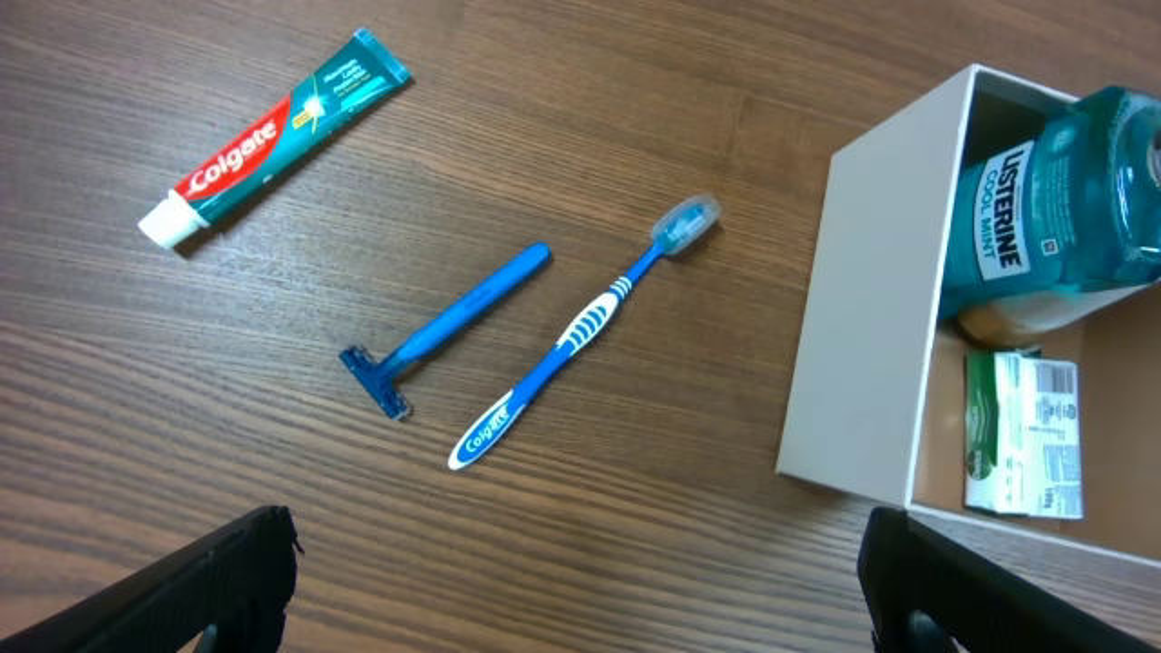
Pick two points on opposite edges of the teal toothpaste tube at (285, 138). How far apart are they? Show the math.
True size ≈ 14.2 cm
Endpoints: (161, 244), (388, 51)
Size in pixels = √((388 − 161)² + (244 − 51)²) = 298 px
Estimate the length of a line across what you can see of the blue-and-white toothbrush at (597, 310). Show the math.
True size ≈ 18.6 cm
Endpoints: (448, 461), (709, 197)
Size in pixels = √((709 − 448)² + (461 − 197)²) = 371 px
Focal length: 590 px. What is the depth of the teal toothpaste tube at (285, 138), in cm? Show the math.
Depth = focal length × true size ÷ size in pixels = 590 × 14.2 ÷ 298 = 28.1 cm
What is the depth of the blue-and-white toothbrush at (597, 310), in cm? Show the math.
Depth = focal length × true size ÷ size in pixels = 590 × 18.6 ÷ 371 = 29.6 cm
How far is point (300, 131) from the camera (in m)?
0.280
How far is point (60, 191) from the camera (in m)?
0.272
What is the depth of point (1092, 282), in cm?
21.4
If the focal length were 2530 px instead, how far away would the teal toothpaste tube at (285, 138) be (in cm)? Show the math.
Depth = focal length × true size ÷ size in pixels = 2530 × 14.2 ÷ 298 = 120.6 cm
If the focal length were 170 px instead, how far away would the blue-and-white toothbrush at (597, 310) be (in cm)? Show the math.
Depth = focal length × true size ÷ size in pixels = 170 × 18.6 ÷ 371 = 8.5 cm
